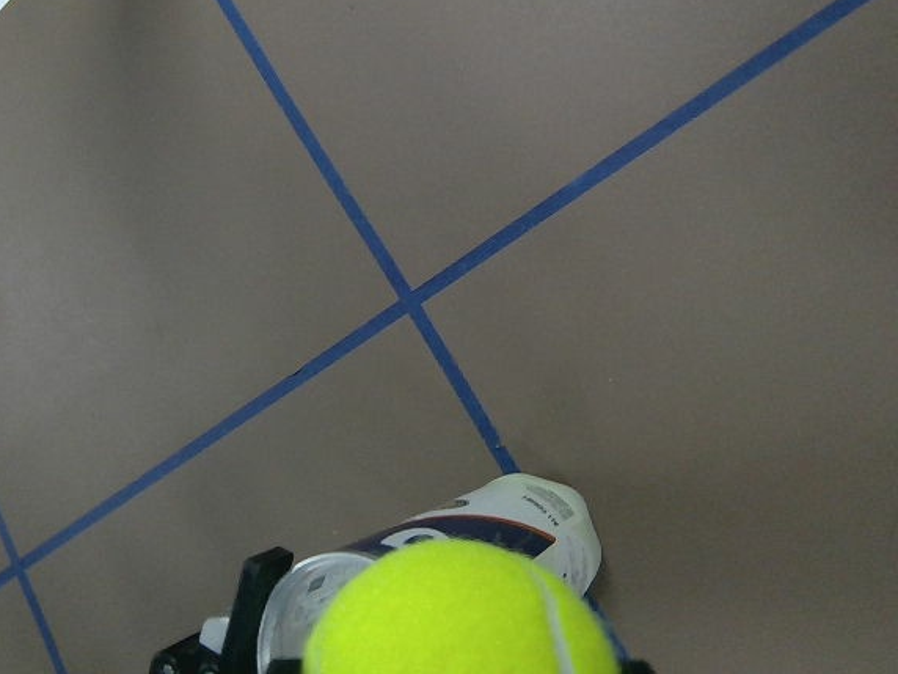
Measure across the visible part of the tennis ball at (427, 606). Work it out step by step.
True size ≈ 5.1 cm
Endpoints: (330, 606), (584, 606)
Apparent size = 584 − 330 = 254 px
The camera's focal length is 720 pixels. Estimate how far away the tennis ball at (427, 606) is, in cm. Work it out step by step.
Depth = focal length × true size ÷ apparent size = 720 × 5.1 ÷ 254 = 14.5 cm
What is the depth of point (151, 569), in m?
0.533
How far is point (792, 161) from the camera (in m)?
0.381
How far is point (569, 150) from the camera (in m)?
0.425
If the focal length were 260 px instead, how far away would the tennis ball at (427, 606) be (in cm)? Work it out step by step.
Depth = focal length × true size ÷ apparent size = 260 × 5.1 ÷ 254 = 5.2 cm
